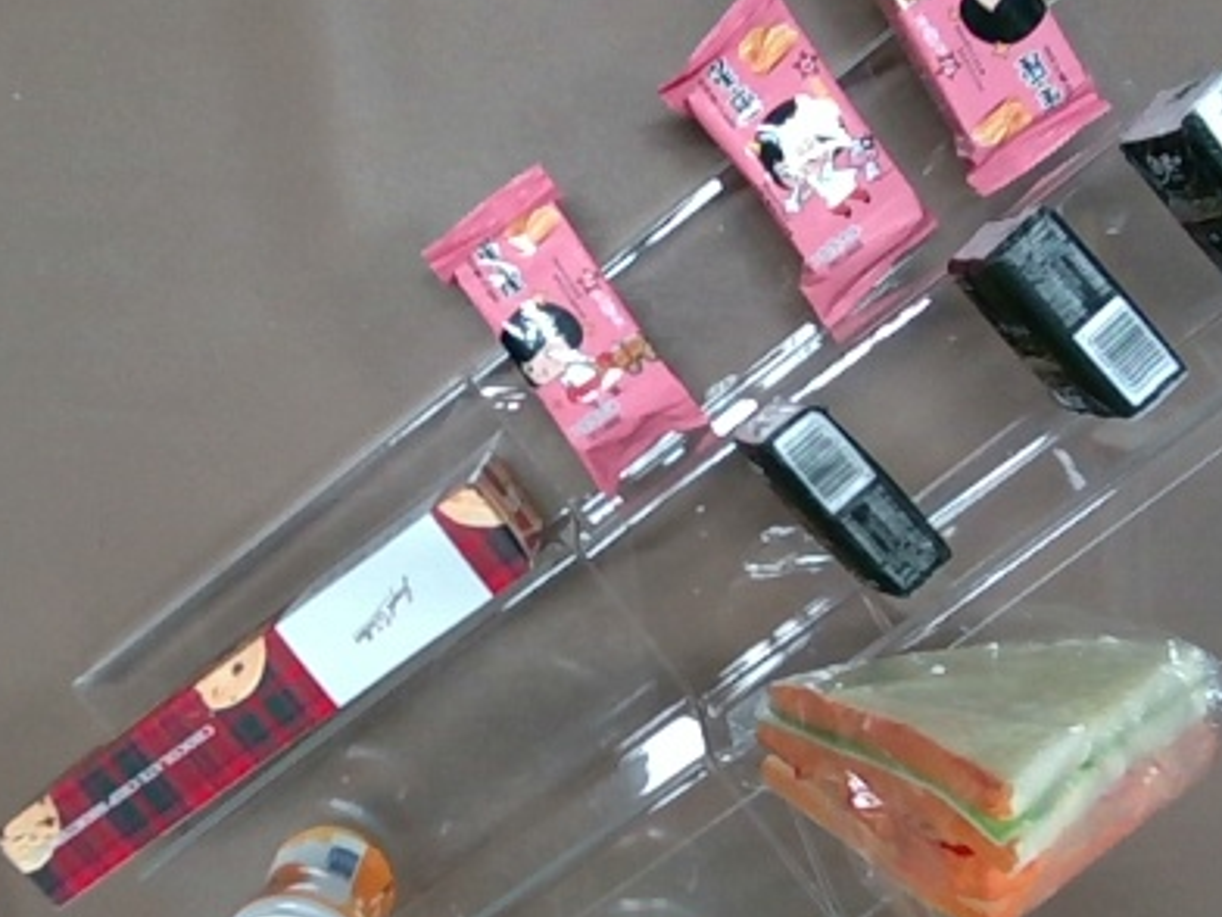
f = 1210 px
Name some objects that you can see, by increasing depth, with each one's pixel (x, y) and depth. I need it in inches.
- small black box: [1033, 279], 15.3 in
- small black box: [855, 509], 15.9 in
- pink snack packet: [575, 341], 18.6 in

